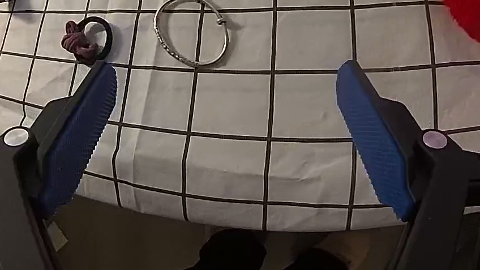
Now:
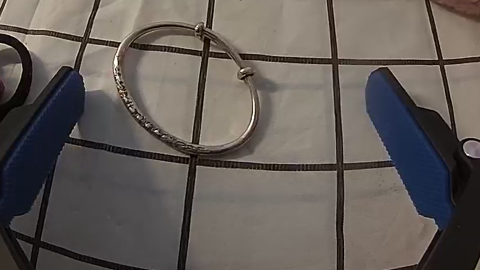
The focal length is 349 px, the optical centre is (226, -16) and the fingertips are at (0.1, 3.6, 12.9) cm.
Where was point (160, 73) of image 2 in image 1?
[178, 24]
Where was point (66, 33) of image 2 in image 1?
[128, 9]
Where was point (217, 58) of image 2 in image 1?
[208, 13]
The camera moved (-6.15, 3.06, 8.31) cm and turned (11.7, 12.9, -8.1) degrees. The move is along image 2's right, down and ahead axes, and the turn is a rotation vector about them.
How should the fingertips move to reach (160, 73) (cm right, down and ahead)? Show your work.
Same point in image 1: (178, 24)
Lens distortion: small
With the camera's turn undone = (178, 24) rotated by (-11.7, -12.9, 8.1) degrees = (78, 90)
Disparity in x = 78 − 160 = -82 px
Pixels from centre = 78 − 226 = -148 px
Depth = (focal length × move right − pixels from centre × move ahead) ÷ disparity = (349 × (-6.15) − (-148) × 8.31) ÷ (-82) = (-2146.35 − (-1229.88)) ÷ (-82) = -916.47 ÷ (-82) = 11.2 cm
Right of the camera ≈ -2.2 cm
Down from the camera ≈ 3.0 cm
Offset = (right, down, depth) − fingertips = (-2.2, 3.0, 11.2) − (0.1, 3.6, 12.9) = (-2.3, -0.6, -1.7) cm
Between the fingers? maybe
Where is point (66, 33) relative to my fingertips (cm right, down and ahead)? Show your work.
Same point in image 1: (128, 9)
Lens distortion: too large to triangulate
Estimated depth ≈ 12.3 cm
Right of the camera ≈ -6.1 cm
Down from the camera ≈ 1.9 cm
Offset = (right, down, depth) − fingertips = (-6.1, 1.9, 12.3) − (0.1, 3.6, 12.9) = (-6.2, -1.7, -0.6) cm
Between the fingers? no
